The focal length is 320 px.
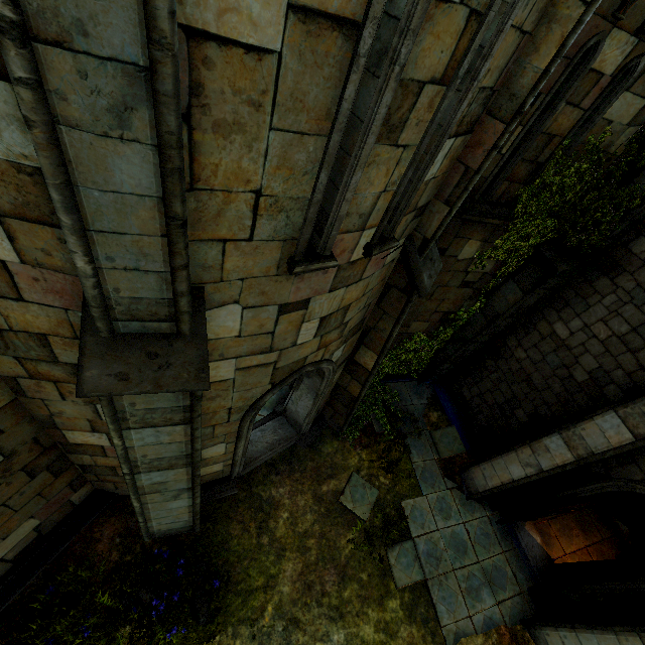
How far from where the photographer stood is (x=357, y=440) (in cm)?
879

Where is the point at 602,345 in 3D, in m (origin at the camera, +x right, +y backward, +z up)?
(5.89, -6.79, -0.48)

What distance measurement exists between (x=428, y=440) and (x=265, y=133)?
931 centimetres

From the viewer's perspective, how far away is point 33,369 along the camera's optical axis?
11.4ft

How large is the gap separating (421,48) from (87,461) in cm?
688

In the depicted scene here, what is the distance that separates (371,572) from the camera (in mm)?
7156

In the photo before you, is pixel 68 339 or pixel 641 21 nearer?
pixel 68 339

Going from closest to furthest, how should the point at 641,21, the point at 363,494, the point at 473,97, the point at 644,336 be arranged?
the point at 473,97
the point at 641,21
the point at 644,336
the point at 363,494

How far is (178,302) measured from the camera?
254 centimetres

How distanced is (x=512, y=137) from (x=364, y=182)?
4239 mm

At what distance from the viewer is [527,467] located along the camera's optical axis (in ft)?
24.0

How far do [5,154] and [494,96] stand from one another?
414 centimetres

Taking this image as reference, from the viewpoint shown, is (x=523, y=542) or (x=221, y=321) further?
(x=523, y=542)

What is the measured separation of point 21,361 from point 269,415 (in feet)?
19.2

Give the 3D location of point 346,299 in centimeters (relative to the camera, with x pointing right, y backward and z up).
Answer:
(32, -434, 31)

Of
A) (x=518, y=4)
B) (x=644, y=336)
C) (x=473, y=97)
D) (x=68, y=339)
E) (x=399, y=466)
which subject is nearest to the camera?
(x=518, y=4)

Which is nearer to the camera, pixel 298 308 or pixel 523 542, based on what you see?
pixel 298 308

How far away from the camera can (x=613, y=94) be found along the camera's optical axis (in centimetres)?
515

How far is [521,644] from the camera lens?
6.88 m

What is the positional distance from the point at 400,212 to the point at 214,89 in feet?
7.41

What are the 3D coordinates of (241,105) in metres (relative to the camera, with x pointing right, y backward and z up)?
(-0.48, -1.90, 1.28)

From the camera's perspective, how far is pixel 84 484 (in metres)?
5.94

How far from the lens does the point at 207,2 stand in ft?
4.97
